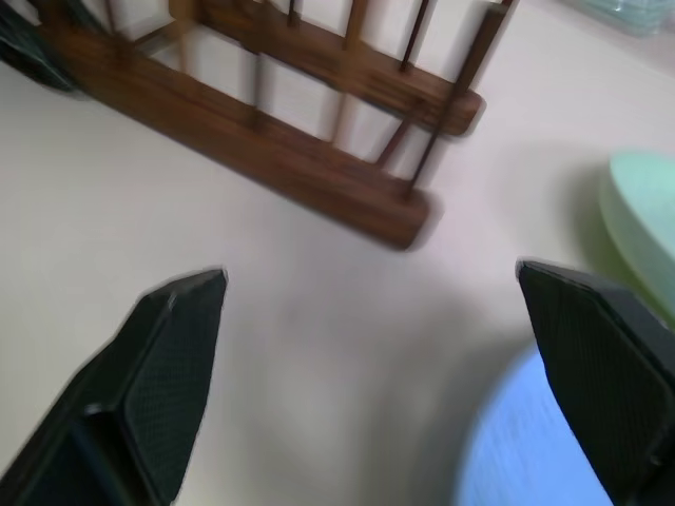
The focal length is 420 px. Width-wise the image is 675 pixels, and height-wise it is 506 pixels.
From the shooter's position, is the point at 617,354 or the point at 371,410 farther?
the point at 371,410

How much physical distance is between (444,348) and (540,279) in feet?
0.327

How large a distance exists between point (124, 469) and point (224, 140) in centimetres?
17.4

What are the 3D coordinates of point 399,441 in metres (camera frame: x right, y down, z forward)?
(0.025, 0.071, 0.156)

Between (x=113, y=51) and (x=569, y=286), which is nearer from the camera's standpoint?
(x=569, y=286)

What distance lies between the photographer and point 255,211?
0.677 ft

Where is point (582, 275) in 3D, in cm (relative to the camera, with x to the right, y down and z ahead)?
(5.1, 0.5, 8.3)

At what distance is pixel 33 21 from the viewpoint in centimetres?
22.4

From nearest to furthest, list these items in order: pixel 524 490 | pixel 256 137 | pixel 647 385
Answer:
pixel 647 385 → pixel 524 490 → pixel 256 137

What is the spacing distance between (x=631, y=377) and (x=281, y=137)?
0.596 feet

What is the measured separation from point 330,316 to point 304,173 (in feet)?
0.231

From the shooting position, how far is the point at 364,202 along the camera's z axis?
200 millimetres

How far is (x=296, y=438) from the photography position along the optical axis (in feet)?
0.489

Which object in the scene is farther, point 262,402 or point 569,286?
point 262,402

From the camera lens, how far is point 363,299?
19.0cm

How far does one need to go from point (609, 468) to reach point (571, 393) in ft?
0.045

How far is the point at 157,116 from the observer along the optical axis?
0.215 m

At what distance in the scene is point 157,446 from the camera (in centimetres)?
6.4

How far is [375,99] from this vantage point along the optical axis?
0.284 meters

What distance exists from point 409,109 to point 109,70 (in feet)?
0.588

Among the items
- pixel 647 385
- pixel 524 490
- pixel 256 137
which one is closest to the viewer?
pixel 647 385

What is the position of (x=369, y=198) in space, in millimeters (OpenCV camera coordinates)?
(18, -26, 200)

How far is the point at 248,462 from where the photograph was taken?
5.51 inches
